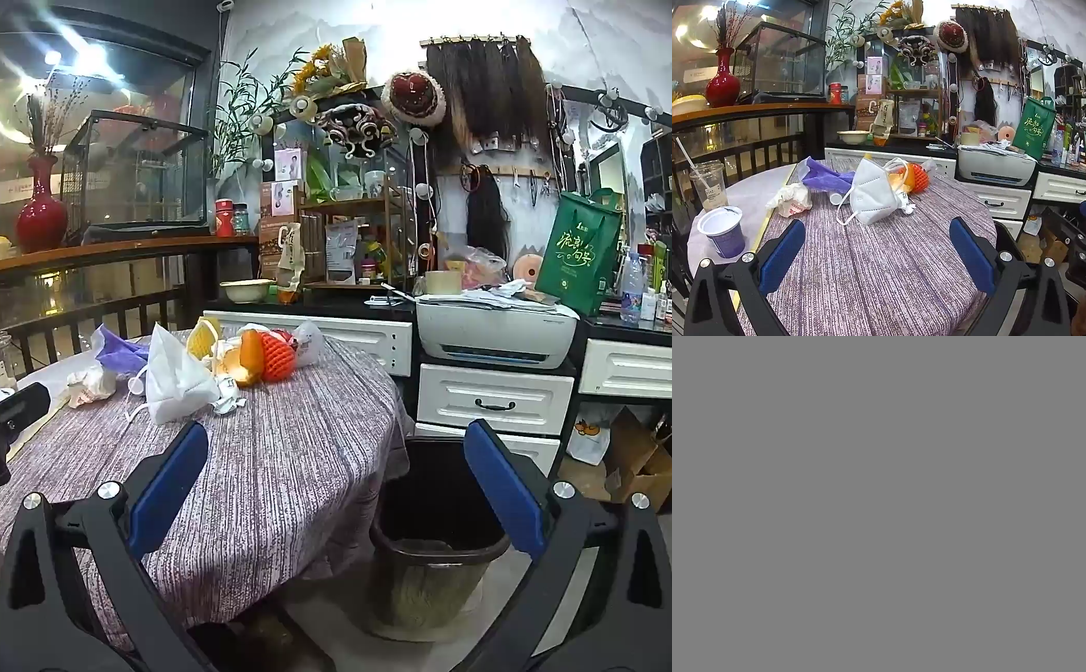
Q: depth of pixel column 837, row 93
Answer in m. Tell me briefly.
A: Pixel column 837, row 93 has a depth from the camera of 1.168 m.
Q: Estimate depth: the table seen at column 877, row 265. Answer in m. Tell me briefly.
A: From the lens, the table seen at column 877, row 265 is about 0.225 m away.
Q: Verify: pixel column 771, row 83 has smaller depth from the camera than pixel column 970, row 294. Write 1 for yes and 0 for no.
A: 0
